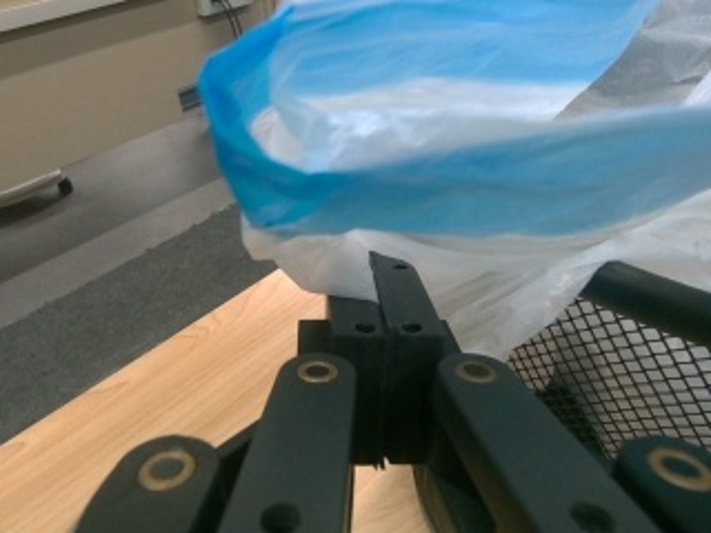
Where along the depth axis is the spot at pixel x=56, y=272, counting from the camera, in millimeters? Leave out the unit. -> 1381
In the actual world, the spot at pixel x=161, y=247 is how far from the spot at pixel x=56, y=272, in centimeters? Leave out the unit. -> 31.4
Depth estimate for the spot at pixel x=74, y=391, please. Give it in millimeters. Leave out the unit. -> 1069
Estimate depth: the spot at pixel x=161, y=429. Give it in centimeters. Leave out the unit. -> 36.0
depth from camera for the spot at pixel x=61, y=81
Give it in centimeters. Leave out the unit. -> 114.0
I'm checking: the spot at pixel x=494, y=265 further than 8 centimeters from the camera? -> Yes
